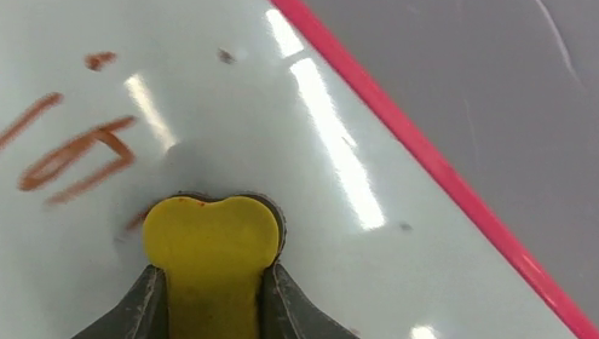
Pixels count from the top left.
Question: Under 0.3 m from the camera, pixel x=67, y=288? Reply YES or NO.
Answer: YES

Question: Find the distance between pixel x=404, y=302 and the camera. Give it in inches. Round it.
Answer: Depth: 6 in.

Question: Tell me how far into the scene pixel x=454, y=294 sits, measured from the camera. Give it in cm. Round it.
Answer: Approximately 15 cm.

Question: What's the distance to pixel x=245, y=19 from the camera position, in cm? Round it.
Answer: 14 cm from the camera.

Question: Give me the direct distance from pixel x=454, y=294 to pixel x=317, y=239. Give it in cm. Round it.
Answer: roughly 4 cm

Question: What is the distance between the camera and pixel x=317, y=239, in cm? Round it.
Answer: Approximately 15 cm.

